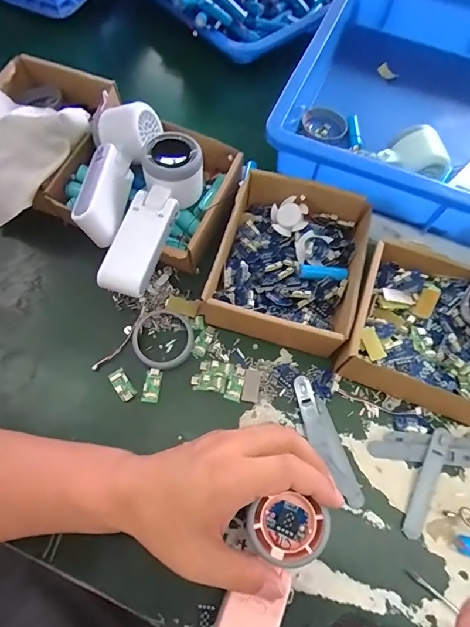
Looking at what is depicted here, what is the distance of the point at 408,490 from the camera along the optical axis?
1.091 feet

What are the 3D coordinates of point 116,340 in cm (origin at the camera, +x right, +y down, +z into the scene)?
(-11.7, 2.7, 37.9)

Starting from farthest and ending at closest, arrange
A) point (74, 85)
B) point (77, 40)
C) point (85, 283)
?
point (77, 40) > point (74, 85) > point (85, 283)

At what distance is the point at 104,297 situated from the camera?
1.309 feet

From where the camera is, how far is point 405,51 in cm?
56.9

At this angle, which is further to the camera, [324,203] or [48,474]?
[324,203]

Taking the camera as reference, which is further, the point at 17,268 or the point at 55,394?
the point at 17,268

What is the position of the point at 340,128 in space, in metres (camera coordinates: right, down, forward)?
(0.138, -0.241, 0.499)

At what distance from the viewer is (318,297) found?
0.396m

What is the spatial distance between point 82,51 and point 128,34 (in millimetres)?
87

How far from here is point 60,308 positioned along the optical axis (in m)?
0.392

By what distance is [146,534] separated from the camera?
254 millimetres

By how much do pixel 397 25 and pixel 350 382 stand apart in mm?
558

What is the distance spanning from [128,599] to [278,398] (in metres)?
0.196

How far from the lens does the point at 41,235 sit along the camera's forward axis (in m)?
0.430

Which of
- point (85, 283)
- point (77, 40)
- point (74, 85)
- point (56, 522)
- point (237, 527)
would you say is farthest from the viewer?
point (77, 40)

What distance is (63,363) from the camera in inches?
14.45

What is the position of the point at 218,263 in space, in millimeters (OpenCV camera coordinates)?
(-15, -48, 368)

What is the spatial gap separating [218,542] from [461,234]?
40.2cm

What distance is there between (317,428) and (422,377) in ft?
0.340

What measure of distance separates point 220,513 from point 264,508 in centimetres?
3.7

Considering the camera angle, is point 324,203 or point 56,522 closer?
point 56,522

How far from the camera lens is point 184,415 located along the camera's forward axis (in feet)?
1.186
